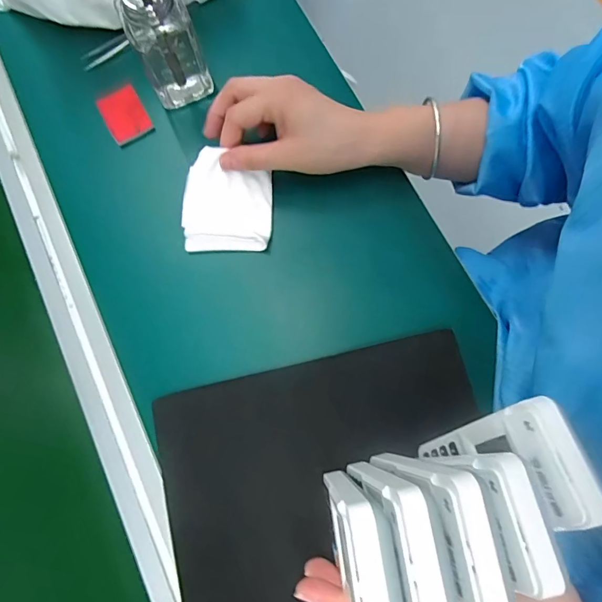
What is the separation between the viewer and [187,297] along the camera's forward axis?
0.368 meters

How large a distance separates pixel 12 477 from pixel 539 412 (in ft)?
2.185

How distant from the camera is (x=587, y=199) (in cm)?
20.0

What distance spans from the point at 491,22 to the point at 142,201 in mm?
1861

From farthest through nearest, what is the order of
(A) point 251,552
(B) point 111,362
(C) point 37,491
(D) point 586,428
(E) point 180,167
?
(C) point 37,491, (E) point 180,167, (B) point 111,362, (A) point 251,552, (D) point 586,428

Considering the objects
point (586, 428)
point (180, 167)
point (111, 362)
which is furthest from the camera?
point (180, 167)

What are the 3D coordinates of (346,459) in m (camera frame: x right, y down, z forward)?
(0.035, 0.120, 0.313)

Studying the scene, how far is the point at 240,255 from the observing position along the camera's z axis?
374mm

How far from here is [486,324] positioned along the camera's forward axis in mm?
356

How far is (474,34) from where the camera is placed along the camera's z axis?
5.569ft

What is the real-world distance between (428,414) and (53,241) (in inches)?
13.93

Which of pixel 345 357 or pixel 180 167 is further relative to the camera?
pixel 180 167

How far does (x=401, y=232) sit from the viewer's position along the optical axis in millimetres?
376

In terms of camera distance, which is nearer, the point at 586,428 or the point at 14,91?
the point at 586,428

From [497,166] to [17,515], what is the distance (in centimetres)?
70.7

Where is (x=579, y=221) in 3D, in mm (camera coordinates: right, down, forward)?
(139, -40, 207)

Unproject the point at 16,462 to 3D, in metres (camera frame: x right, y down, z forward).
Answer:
(-0.404, 0.229, 0.590)

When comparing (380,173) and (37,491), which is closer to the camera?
(380,173)

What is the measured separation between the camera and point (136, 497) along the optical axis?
0.326 metres

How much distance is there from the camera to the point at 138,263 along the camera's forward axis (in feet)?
1.223

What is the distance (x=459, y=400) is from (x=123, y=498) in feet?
0.895

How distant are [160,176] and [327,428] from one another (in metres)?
0.272

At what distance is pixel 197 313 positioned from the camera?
366 mm
